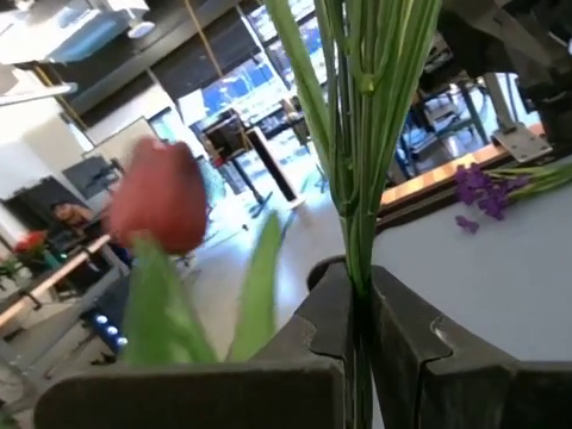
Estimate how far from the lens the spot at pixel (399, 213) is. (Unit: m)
0.686 m

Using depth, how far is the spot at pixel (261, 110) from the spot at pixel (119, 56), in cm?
186.4 cm

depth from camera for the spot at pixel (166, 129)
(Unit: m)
5.083 m

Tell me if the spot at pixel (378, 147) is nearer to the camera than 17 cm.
yes

